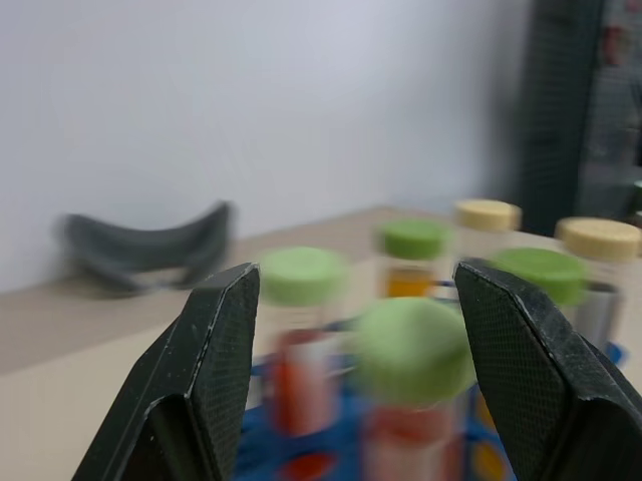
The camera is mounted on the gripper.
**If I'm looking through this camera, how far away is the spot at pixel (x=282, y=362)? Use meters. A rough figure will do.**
0.17

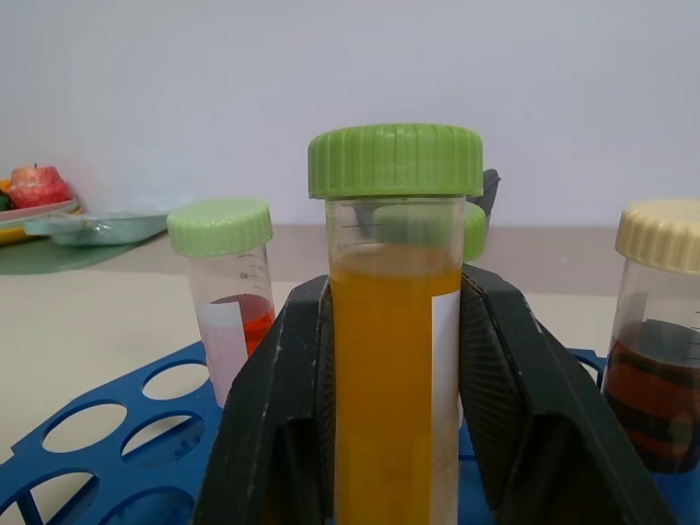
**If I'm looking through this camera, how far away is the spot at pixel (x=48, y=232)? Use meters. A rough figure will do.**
0.49

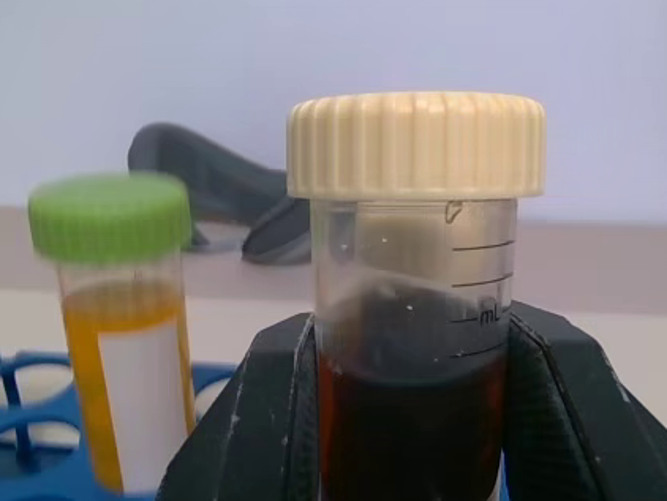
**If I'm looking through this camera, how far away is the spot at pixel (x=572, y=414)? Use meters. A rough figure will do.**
0.06

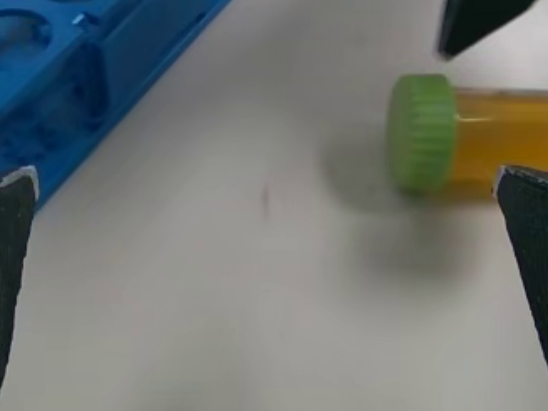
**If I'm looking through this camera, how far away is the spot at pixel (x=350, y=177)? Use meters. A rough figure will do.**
0.21

